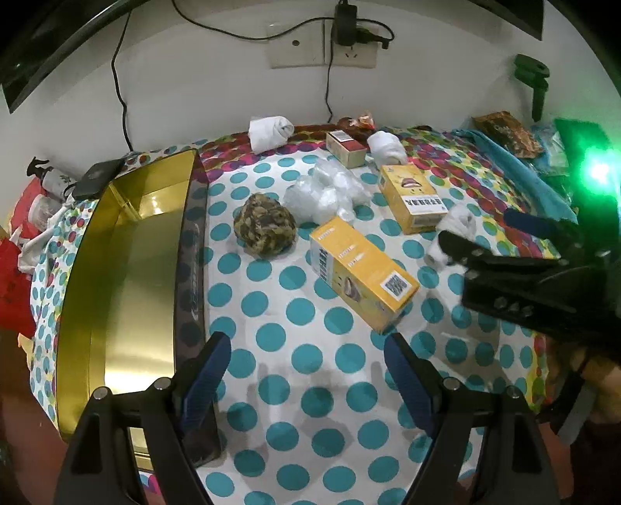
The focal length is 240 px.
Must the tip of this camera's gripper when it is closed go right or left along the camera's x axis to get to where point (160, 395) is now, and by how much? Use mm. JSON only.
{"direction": "left", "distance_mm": 51}

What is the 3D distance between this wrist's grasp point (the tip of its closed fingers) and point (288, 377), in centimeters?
6.4

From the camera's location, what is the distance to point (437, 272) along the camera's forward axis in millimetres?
211

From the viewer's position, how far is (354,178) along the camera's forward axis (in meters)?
0.230

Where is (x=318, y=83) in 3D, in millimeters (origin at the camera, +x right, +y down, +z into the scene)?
(20, -303, 305)

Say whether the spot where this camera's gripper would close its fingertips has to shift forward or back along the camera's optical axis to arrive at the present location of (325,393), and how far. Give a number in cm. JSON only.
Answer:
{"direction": "forward", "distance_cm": 3.1}

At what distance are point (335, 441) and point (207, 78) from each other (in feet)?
1.610

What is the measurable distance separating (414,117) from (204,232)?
0.423 meters

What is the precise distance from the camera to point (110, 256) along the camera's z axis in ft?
0.761

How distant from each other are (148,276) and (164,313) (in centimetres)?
5.3

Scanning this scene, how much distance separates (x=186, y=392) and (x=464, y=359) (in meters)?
0.208

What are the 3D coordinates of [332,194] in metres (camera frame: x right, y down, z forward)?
(0.024, -0.069, 0.217)

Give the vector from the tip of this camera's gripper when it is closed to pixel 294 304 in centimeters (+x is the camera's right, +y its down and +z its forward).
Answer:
(-1.0, -0.4, 7.0)

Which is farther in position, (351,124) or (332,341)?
(351,124)

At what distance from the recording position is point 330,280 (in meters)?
0.198

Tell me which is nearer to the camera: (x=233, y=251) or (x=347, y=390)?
(x=347, y=390)

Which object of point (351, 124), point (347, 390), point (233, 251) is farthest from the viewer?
point (351, 124)

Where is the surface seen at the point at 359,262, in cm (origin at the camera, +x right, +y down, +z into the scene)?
(3.6, -0.4, 16.2)

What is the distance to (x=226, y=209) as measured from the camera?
10.38 inches

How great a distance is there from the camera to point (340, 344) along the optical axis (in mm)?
181

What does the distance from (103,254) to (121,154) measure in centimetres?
28.1

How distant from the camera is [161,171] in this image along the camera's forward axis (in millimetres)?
267

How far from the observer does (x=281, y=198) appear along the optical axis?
0.883 ft

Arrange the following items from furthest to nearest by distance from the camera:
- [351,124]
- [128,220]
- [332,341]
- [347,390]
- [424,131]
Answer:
[424,131] → [351,124] → [128,220] → [332,341] → [347,390]

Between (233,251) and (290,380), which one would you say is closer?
(290,380)

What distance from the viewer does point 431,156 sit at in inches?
12.61

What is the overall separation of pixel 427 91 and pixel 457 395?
1.553 feet
